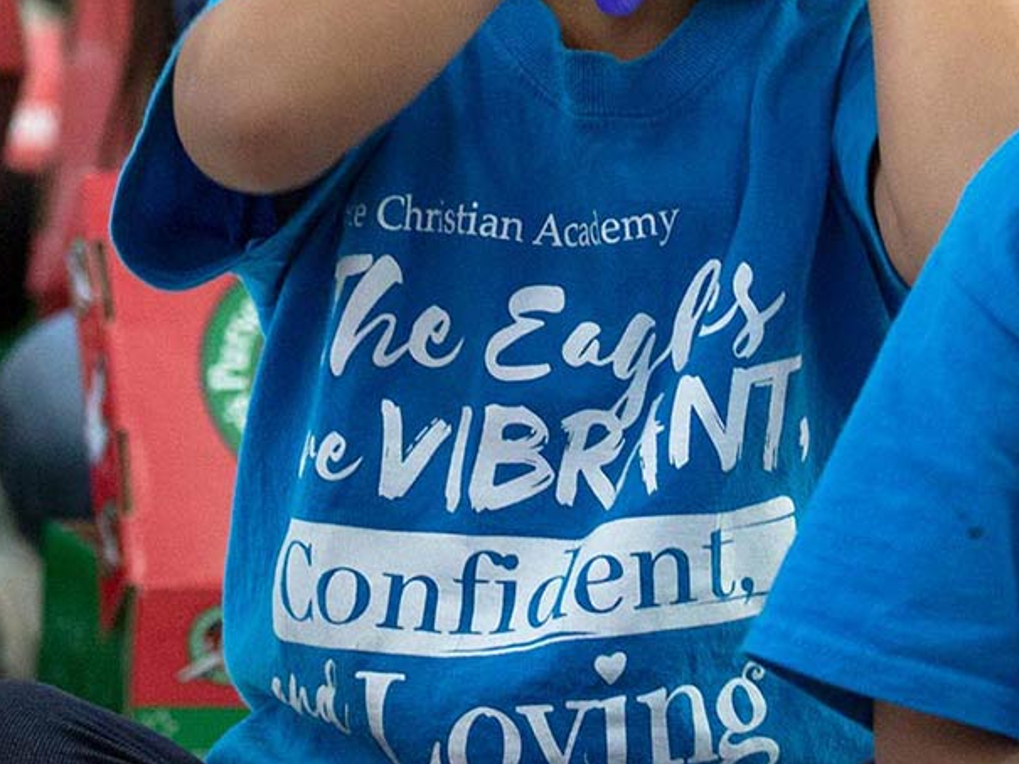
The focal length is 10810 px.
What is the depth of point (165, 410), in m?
4.128
